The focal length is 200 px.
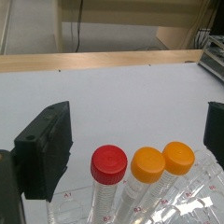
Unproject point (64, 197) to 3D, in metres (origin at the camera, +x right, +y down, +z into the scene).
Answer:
(-0.051, 0.093, 0.222)

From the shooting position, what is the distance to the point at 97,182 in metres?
0.12

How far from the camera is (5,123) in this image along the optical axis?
284mm

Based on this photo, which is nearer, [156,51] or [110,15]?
[156,51]

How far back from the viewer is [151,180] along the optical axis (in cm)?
12.4

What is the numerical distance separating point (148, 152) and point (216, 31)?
5.148ft

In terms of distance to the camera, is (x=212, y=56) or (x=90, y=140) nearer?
(x=90, y=140)

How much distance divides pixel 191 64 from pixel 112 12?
46.92 inches

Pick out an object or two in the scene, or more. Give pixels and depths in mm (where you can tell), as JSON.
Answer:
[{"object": "clear plastic rack", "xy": [74, 200]}, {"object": "red-capped tube", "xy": [109, 161], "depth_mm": 113}]

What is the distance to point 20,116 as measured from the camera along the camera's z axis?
29.6 centimetres

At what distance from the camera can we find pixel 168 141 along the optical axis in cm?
30.1

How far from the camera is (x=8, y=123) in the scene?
28.4cm

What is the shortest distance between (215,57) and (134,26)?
2300 mm

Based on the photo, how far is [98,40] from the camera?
209.5 centimetres

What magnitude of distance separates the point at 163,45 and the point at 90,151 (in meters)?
2.23

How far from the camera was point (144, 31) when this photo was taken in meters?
2.47

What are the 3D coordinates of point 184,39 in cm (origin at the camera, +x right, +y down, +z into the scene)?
(67.2, -67.2, 185.9)

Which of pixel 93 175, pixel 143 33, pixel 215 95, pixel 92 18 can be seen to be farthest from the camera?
pixel 143 33
